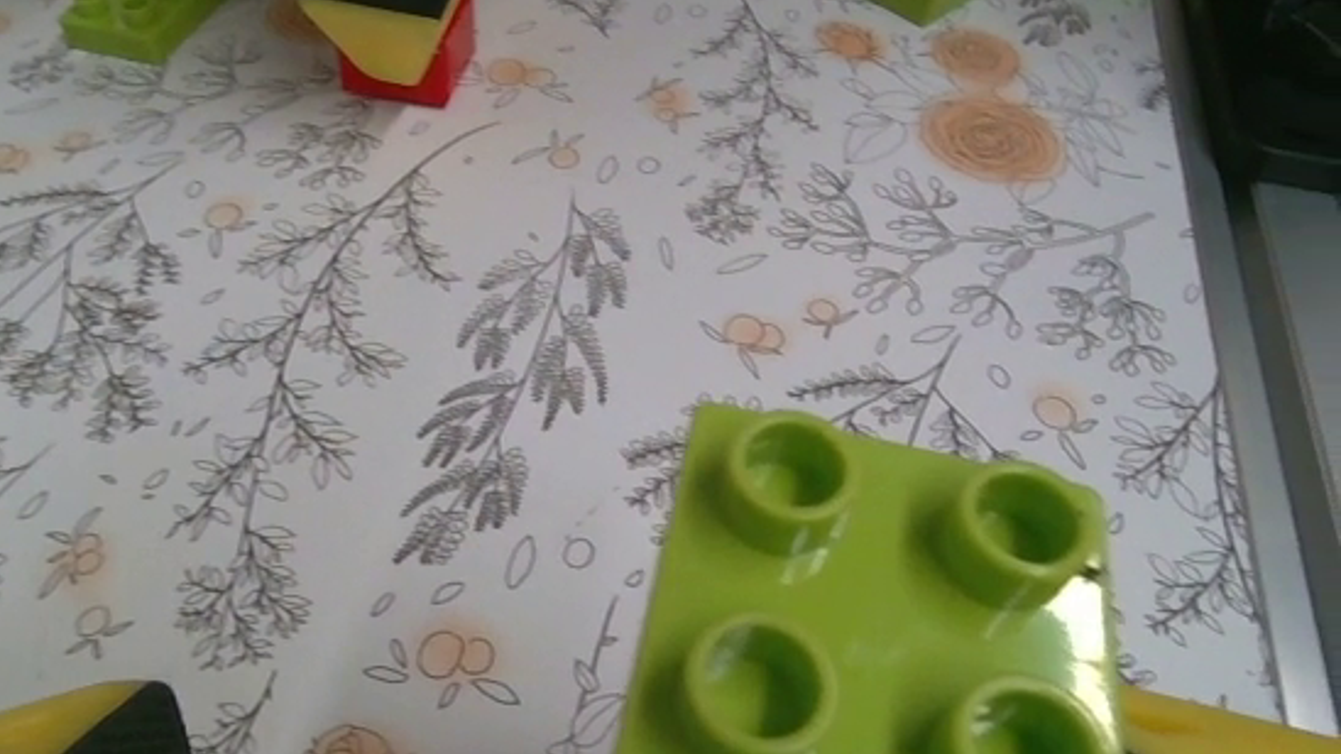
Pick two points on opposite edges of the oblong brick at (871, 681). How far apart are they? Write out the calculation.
Actual span ≈ 3.3 cm
Edges: (632, 681), (1114, 681)
Apparent span = 1114 − 632 = 482 px
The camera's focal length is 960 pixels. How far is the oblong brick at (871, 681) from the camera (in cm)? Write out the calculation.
Distance from the camera = focal length × actual span / apparent span = 960 × 3.3 / 482 = 6.6 cm
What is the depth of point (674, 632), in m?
0.06
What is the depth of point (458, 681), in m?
0.17
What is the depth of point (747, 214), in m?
0.25
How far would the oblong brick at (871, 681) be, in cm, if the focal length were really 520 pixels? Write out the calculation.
Distance from the camera = focal length × actual span / apparent span = 520 × 3.3 / 482 = 3.6 cm
